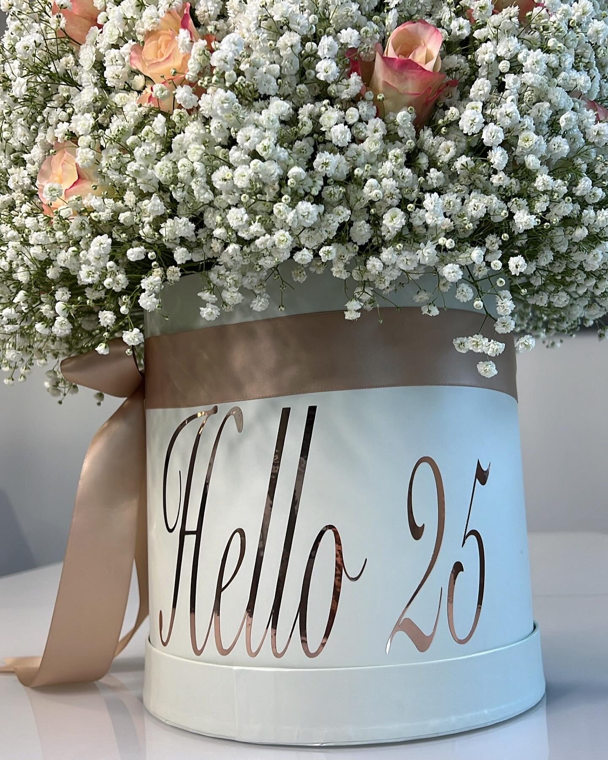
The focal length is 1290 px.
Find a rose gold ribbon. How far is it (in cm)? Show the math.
Pixel: (319, 356)
Edge pixels: (146, 368), (511, 344)
Span in the image = sqrt((511 - 146)^2 + (368 - 344)^2) = 366 px
Actual span: about 19.4 cm
Distance from the camera = focal length * actual span / span in the image = 1290 * 19.4 / 366 = 68.4 cm
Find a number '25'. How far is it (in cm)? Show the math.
Pixel: (456, 568)
Edge pixels: (424, 651), (436, 463)
Span in the image = sqrt((436 - 424)^2 + (651 - 463)^2) = 188 px
Actual span: about 9.9 cm
Distance from the camera = focal length * actual span / span in the image = 1290 * 9.9 / 188 = 67.9 cm
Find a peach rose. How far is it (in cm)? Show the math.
Pixel: (410, 71)
Edge pixels: (414, 124), (417, 21)
Span in the image = sqrt((417 - 414)^2 + (124 - 21)^2) = 103 px
Actual span: about 4.9 cm
Distance from the camera = focal length * actual span / span in the image = 1290 * 4.9 / 103 = 61.4 cm
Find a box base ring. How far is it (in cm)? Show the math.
Pixel: (344, 696)
Edge pixels: (144, 702), (542, 690)
Span in the image = sqrt((542 - 144)^2 + (702 - 690)^2) = 398 px
Actual span: about 21.0 cm
Distance from the camera = focal length * actual span / span in the image = 1290 * 21.0 / 398 = 68.1 cm
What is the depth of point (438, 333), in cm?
68.7
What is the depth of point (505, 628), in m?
0.70
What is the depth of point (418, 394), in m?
0.68
